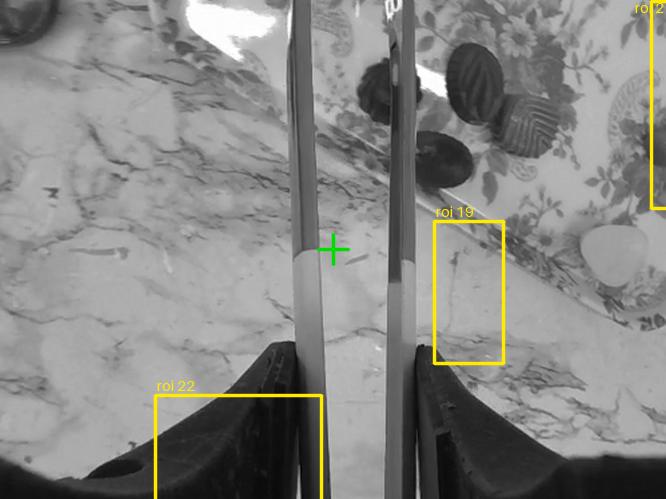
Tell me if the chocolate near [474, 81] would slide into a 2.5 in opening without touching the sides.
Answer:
yes
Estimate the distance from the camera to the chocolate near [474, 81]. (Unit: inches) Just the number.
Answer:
10.1
